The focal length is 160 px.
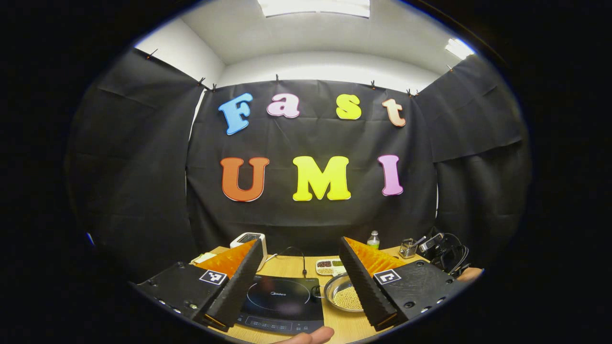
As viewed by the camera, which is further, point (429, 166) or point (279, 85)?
point (279, 85)

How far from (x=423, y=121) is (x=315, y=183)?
1065 mm

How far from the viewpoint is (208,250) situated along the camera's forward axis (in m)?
0.751

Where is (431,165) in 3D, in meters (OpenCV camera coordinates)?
(0.933, -0.075, 0.831)

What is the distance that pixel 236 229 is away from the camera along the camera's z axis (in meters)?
0.812

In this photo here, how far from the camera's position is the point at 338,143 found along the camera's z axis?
3.098ft

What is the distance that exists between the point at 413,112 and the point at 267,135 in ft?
3.883

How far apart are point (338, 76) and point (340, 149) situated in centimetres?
87.6

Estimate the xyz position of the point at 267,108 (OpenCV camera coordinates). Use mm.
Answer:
(-267, -531, 972)

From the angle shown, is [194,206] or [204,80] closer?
[194,206]

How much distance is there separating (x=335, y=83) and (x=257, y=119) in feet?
2.327

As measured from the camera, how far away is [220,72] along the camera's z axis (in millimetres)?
1265

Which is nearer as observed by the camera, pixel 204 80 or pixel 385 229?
pixel 385 229

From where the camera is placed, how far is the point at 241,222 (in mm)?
824

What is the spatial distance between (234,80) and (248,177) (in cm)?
128.7

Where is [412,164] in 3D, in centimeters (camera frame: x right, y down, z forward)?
(75.2, -8.3, 87.4)

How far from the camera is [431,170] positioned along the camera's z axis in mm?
823

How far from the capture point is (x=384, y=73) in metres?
1.101

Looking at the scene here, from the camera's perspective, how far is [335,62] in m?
1.203

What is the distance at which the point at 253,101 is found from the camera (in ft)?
3.209

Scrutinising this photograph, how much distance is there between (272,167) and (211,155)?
43.9 cm
